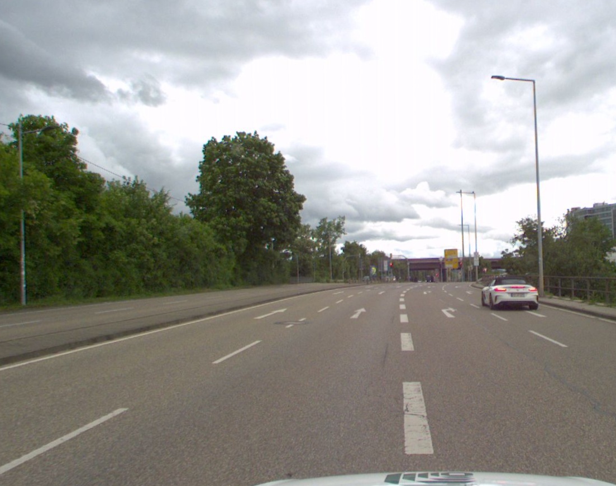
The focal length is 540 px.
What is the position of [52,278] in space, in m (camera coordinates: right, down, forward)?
(-11.83, 1.77, 29.32)

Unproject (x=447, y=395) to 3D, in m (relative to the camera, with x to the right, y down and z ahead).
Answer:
(1.70, 1.84, 6.32)

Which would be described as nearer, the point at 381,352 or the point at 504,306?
the point at 381,352

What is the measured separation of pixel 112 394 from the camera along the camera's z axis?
24.4 ft

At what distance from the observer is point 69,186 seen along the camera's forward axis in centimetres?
3190

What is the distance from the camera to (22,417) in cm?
645

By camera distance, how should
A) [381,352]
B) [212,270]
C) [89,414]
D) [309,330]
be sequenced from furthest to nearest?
1. [212,270]
2. [309,330]
3. [381,352]
4. [89,414]

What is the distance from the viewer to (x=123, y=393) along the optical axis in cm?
754

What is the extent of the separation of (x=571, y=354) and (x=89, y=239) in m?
27.9

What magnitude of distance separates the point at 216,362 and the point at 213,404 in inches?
122

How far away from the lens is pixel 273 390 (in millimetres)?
7099

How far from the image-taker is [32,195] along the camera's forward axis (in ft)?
82.9

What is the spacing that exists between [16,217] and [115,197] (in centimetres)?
1413

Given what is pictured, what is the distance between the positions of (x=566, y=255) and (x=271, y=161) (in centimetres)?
3847

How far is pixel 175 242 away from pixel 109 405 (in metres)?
37.2

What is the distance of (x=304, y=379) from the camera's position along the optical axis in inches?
305

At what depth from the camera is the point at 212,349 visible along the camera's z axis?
11.4m

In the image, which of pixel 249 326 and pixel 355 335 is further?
pixel 249 326

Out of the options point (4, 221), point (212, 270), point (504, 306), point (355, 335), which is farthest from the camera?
point (212, 270)

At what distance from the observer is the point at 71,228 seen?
28.9m

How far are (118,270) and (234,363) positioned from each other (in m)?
27.8

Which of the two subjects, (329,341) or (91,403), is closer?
(91,403)

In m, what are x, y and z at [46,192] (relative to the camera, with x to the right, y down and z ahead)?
(-11.80, -2.27, 28.83)
